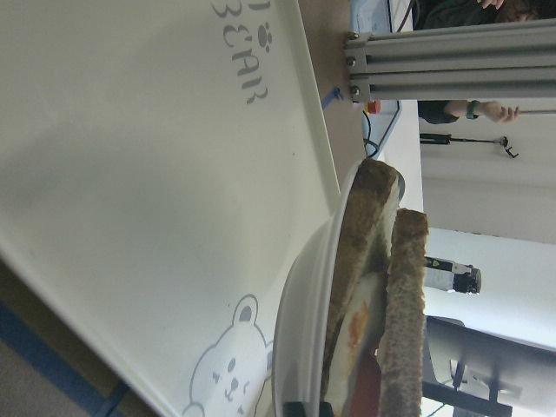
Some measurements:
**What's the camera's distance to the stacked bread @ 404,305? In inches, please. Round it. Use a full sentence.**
In camera coordinates, the stacked bread @ 404,305 has a depth of 7 inches.

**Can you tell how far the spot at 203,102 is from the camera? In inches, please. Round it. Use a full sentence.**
From the viewpoint of this photo, the spot at 203,102 is 10 inches away.

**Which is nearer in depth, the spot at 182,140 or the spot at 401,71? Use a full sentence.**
Of the spot at 182,140 and the spot at 401,71, the camera is closer to the spot at 182,140.

